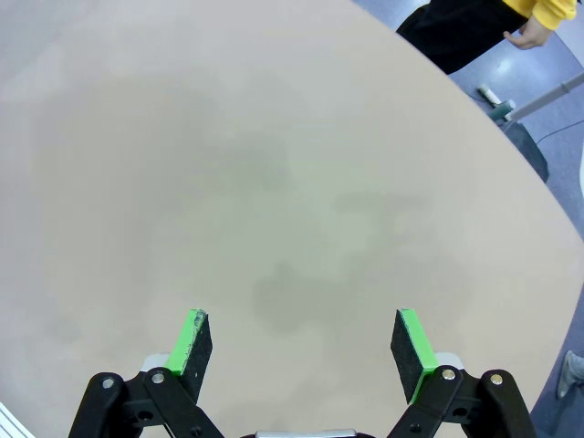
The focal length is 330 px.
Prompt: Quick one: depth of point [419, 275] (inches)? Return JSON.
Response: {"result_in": 11.5}

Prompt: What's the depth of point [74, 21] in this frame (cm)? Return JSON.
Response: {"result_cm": 26.2}

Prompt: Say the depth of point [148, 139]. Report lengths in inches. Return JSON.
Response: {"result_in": 10.4}

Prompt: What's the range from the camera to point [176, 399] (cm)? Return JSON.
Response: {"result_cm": 8.4}

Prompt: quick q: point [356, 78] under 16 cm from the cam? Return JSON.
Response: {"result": false}

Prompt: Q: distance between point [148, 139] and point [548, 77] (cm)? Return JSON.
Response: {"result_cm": 241.6}

